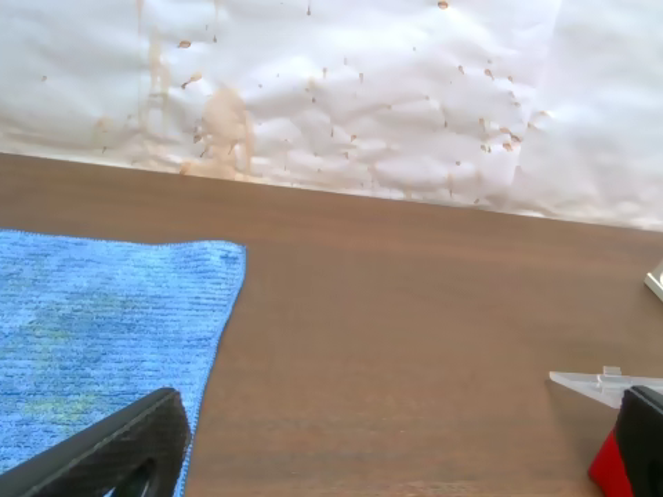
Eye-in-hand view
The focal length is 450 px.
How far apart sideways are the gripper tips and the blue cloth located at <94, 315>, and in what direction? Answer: left 24.4 cm
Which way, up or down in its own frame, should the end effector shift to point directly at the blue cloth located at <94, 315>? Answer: down
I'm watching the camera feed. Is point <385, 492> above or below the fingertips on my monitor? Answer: below
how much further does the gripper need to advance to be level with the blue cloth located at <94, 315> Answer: 20.0 cm
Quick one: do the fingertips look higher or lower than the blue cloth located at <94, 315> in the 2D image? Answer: lower
